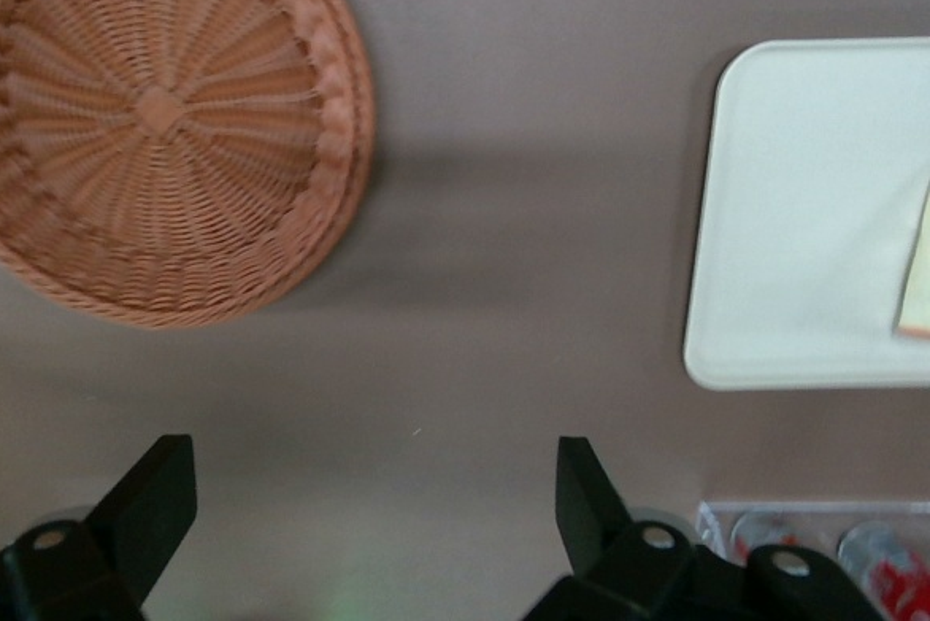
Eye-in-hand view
In the end effector frame, the vertical misalignment between the approach axis and the basket near (145, 89) is 4.6 inches up.
The basket near (145, 89) lies to the gripper's left.
Depth-wise, along the approach, the basket near (145, 89) lies in front of the fingers by 10.9 inches.
